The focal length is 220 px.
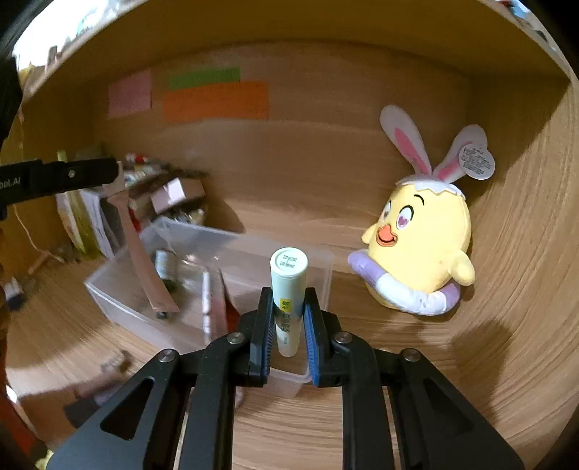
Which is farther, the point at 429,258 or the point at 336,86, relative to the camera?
the point at 336,86

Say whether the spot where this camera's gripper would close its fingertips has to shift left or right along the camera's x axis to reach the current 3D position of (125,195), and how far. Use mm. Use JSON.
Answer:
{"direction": "left", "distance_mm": 112}

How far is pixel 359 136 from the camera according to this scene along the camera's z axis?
0.297 metres

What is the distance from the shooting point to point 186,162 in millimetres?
374

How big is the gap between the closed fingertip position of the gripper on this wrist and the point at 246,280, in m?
0.202

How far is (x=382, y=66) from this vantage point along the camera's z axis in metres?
0.227

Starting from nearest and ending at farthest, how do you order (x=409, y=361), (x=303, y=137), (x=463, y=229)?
(x=409, y=361) → (x=463, y=229) → (x=303, y=137)

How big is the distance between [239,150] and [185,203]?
0.132 metres

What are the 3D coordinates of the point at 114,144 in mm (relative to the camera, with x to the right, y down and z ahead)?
(-395, -222, 372)

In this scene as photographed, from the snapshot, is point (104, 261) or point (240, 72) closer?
point (240, 72)

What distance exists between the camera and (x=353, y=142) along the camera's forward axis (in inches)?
11.98

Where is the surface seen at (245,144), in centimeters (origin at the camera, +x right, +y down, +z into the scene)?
(-6.5, -15.8, 33.9)

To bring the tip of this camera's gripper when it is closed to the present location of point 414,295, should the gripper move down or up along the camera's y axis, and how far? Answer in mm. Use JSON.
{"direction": "down", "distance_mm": 22}

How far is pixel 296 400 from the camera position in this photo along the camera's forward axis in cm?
18.2

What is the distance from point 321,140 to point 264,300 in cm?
28.3

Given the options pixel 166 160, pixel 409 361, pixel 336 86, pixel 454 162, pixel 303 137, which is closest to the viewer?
pixel 409 361

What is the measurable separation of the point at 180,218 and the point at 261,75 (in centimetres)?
26.8

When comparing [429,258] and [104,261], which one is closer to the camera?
[429,258]

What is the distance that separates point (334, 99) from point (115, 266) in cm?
37.7

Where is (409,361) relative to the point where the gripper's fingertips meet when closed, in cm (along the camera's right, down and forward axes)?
(4.2, 0.6, -6.8)

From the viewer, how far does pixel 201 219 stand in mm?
363

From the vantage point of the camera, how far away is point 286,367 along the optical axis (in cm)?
21.2

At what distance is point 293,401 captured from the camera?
181mm

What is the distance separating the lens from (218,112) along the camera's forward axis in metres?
0.315

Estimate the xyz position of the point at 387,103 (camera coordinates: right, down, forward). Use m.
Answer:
(0.149, -0.199, 0.258)

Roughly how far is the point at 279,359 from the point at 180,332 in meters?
0.120

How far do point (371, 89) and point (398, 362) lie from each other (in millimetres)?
333
